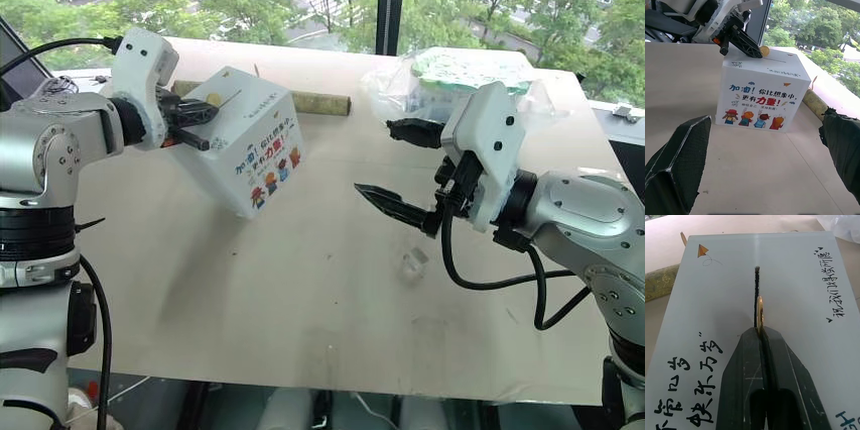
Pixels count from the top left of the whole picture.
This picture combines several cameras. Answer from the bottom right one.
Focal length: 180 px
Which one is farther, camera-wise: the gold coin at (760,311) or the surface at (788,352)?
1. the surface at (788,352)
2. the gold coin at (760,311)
2. the gold coin at (760,311)
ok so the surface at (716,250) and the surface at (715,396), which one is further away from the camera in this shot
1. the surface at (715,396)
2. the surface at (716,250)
2. the surface at (716,250)
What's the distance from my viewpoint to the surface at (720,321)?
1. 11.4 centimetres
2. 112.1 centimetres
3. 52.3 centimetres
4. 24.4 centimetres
1. 11.4 centimetres
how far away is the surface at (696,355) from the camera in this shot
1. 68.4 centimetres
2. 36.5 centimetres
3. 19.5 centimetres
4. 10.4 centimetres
4. 10.4 centimetres
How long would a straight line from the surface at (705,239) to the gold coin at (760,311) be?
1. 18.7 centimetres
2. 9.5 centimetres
2. 9.5 centimetres
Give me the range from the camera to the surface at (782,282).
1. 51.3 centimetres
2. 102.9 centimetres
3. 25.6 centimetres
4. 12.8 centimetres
4. 12.8 centimetres
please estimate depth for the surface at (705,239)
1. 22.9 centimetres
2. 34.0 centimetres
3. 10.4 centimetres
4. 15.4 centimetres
4. 15.4 centimetres
